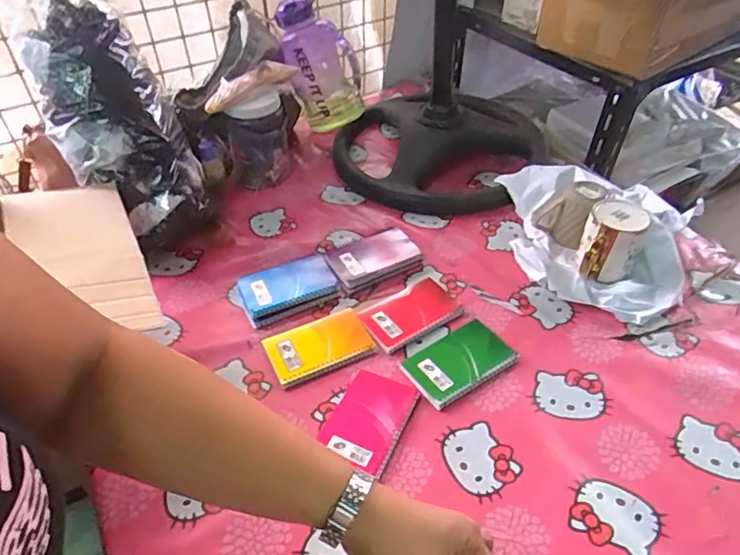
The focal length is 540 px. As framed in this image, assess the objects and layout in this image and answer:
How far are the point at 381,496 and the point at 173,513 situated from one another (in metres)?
0.29

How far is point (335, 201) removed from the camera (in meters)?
0.96

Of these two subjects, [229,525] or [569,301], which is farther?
[569,301]

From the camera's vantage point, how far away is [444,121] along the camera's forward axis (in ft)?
3.23

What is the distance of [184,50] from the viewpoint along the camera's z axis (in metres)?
1.00

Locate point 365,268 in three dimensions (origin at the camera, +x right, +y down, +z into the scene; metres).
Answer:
(-0.008, -0.014, 0.799)

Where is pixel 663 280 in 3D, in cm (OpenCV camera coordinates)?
(41.2, 0.4, 76.0)

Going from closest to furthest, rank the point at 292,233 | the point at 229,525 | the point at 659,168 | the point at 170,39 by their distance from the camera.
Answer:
the point at 229,525
the point at 292,233
the point at 170,39
the point at 659,168

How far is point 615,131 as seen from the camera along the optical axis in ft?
3.15

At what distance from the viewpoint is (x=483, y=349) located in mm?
693

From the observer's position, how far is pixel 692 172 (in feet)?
3.67

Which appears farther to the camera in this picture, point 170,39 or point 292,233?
point 170,39

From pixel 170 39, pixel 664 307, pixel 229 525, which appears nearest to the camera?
pixel 229 525

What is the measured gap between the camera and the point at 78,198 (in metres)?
0.74

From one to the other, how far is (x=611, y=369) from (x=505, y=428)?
16.4cm

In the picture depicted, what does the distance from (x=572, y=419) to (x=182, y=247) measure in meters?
0.62

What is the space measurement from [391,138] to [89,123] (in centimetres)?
57.5

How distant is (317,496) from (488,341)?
400 millimetres

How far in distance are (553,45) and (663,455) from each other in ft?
2.39

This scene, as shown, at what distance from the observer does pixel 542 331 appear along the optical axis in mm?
720

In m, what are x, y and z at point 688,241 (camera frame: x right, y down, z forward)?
(0.493, -0.056, 0.840)

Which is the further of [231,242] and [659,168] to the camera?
[659,168]

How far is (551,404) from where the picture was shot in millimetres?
641
